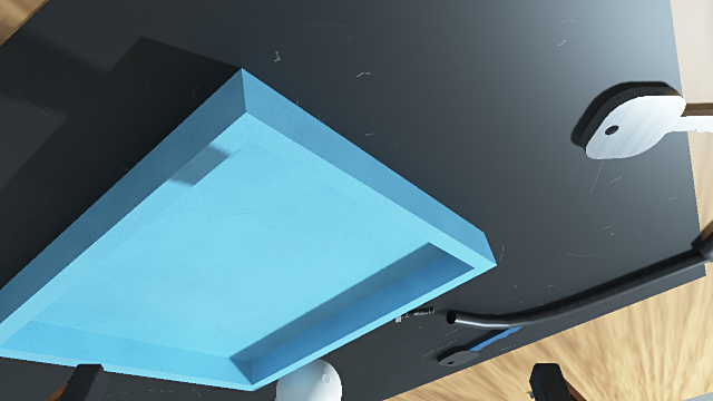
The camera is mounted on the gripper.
From the tips of the fingers, how far is it to the key near <471, 349>, in cm?
16.9 centimeters
From the tips of the fingers, how far is it to the key near <640, 121>, in cm?
11.3 centimeters
From the tips of the fingers, how far is it to the tray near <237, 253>, in cm?
4.8 centimeters
From the tips of the fingers, how far is it to the bulb, in cm?
10.6 centimeters
